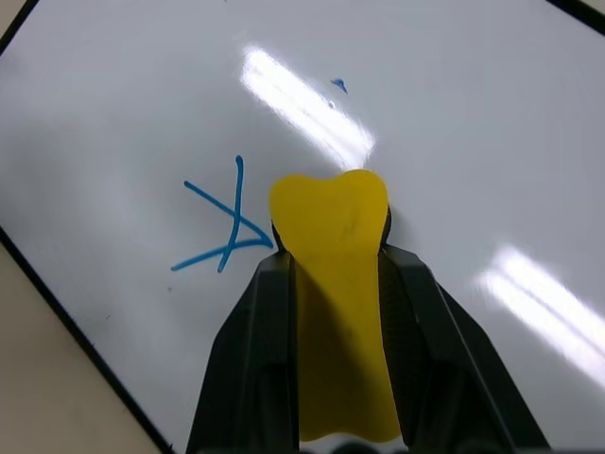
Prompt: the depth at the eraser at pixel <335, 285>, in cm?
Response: 9.2 centimeters.

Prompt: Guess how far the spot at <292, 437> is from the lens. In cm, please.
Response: 6.6 centimeters.

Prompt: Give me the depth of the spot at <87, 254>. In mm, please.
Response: 149 millimeters.

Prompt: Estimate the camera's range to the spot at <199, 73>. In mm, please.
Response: 141 millimeters.

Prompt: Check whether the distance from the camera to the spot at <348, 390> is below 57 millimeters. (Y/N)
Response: N.

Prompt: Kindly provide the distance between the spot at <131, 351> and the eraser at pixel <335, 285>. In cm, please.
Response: 9.5 centimeters.

